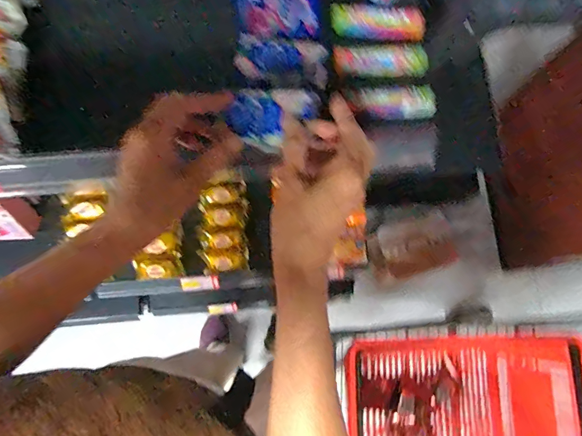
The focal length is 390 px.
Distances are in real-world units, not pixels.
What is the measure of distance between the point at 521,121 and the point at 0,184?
1278 millimetres

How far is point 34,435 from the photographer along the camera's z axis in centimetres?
26.2

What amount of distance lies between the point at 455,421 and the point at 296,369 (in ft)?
2.65

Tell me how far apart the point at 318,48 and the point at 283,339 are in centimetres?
31.1

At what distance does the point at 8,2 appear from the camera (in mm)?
460

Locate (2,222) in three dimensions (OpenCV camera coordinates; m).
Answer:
(-0.673, 0.011, 0.995)

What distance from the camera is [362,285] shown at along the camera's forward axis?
1.37 meters

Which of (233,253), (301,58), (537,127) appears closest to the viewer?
(301,58)

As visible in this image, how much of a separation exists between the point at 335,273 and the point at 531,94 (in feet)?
2.62

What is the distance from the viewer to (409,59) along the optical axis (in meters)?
0.44

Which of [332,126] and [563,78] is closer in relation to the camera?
[332,126]

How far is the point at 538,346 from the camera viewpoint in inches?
32.86

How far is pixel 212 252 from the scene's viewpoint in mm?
1023

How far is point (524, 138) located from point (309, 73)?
3.368 feet

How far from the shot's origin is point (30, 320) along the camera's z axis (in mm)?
343

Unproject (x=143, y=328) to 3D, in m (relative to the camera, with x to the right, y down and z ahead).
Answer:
(-0.495, 0.376, 1.392)

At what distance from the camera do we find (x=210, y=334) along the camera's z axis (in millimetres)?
1363

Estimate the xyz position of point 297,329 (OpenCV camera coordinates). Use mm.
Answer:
(7, 91, 323)

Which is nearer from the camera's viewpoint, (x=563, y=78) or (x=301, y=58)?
(x=301, y=58)

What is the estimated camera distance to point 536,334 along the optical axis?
838 millimetres

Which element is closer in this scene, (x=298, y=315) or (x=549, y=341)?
(x=298, y=315)

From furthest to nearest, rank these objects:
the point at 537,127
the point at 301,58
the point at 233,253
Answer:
the point at 537,127 > the point at 233,253 > the point at 301,58

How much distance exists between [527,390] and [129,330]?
3.939ft
